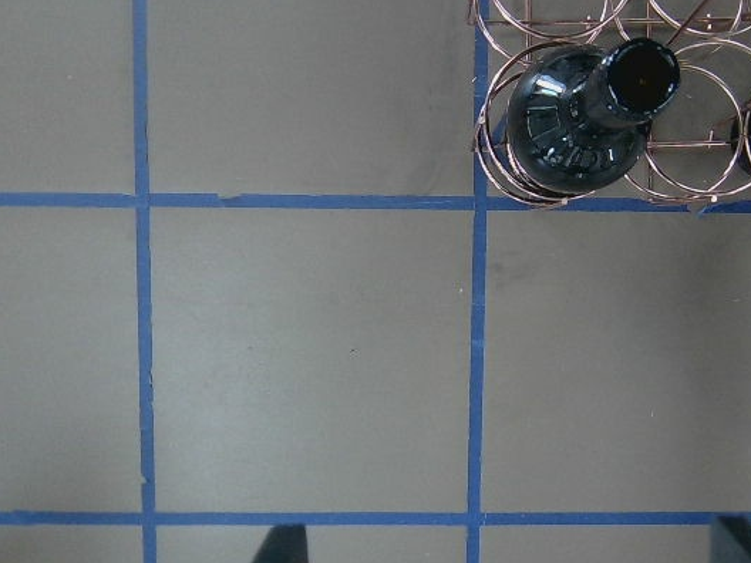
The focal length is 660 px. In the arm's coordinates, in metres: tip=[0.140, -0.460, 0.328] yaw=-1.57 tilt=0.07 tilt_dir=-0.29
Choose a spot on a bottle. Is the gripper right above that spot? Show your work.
Bottle: pixel (586, 103)
Spot straight below the gripper: (465, 356)
Offset right in the picture ≈ 0.044 m
Offset up in the picture ≈ 0.130 m
Picture right, in the arm's axes = (cos(yaw), sin(yaw)) = (cos(-1.57), sin(-1.57)) = (0.001, -1.000)
Picture up, in the arm's axes = (-sin(yaw), cos(yaw)) = (1.000, 0.001)
Move = offset right × picture right + offset up × picture up = 0.044 × (0.001, -1.000) + 0.130 × (1.000, 0.001) = (0.130, -0.044) m
Target = tip + move = (0.140, -0.460) + (0.130, -0.044) = (0.270, -0.504) m
Length of the move = √(0.130² + (-0.044)²) = 0.137 m
Lined up (within 0.02 m)? 0.137 ≥ 0.02, so no
